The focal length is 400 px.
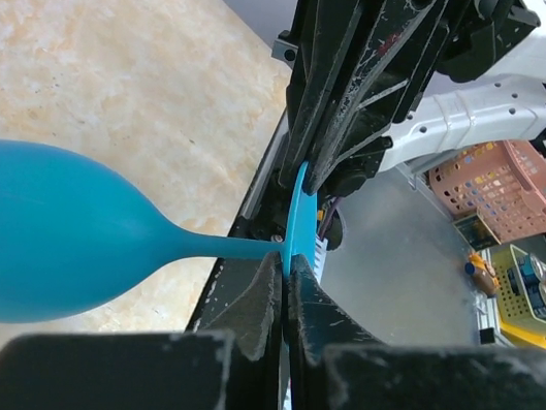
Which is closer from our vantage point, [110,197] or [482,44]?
[110,197]

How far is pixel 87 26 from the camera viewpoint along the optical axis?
0.430m

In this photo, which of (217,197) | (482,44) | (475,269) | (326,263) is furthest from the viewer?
(475,269)

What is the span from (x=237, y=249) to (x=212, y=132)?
0.348 meters

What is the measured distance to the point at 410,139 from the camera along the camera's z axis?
41.2 centimetres

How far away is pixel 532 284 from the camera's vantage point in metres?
1.044

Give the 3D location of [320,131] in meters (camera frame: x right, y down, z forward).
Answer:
(0.017, -0.026, 0.143)

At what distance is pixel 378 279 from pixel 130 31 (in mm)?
451

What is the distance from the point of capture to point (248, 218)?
1.514 feet

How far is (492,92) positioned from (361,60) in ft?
1.178

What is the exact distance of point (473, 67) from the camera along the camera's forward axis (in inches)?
10.78

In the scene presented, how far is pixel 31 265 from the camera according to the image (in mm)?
142

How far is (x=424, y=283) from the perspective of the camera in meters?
0.655

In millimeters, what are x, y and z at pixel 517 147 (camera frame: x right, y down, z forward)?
(548, -130, 882)

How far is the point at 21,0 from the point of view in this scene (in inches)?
15.40

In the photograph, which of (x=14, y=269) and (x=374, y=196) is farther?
(x=374, y=196)

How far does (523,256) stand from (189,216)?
3.448 feet

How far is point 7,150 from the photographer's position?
0.152m

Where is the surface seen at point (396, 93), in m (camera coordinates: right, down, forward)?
(0.056, -0.051, 0.182)

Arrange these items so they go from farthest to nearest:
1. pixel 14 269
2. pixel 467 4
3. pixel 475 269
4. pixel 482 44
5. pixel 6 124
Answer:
pixel 475 269 → pixel 6 124 → pixel 482 44 → pixel 467 4 → pixel 14 269

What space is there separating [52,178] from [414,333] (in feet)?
1.808

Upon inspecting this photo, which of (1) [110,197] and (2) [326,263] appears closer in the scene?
(1) [110,197]

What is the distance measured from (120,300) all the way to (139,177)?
122 millimetres
